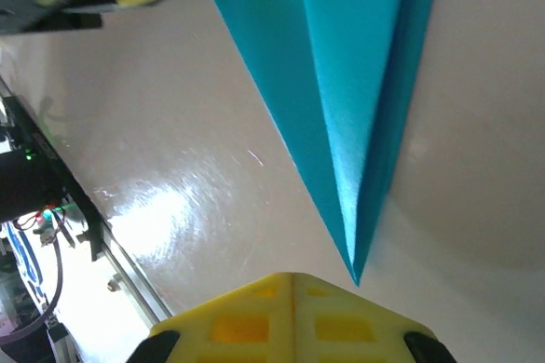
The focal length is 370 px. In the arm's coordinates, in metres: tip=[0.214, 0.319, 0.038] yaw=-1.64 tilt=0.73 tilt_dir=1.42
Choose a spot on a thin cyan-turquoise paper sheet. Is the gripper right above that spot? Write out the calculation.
Thin cyan-turquoise paper sheet: at (324, 13)
Spot straight below the gripper: (350, 244)
Gap right in the image: about -0.013 m
Gap up in the image: about 0.066 m
Image right, in the arm's axes = (cos(yaw), sin(yaw)) = (cos(-1.64), sin(-1.64)) = (-0.069, -0.998)
Image up, in the arm's axes = (-sin(yaw), cos(yaw)) = (0.998, -0.069)
Move = gap right * image right + gap up * image up = -0.013 * (-0.069, -0.998) + 0.066 * (0.998, -0.069) = (0.067, 0.008) m
Target = tip + move = (0.214, 0.319) + (0.067, 0.008) = (0.281, 0.327) m
Distance to move = sqrt(0.067^2 + 0.008^2) = 0.067 m
Lined up (within 0.02 m)? 0.067 >= 0.02, so no
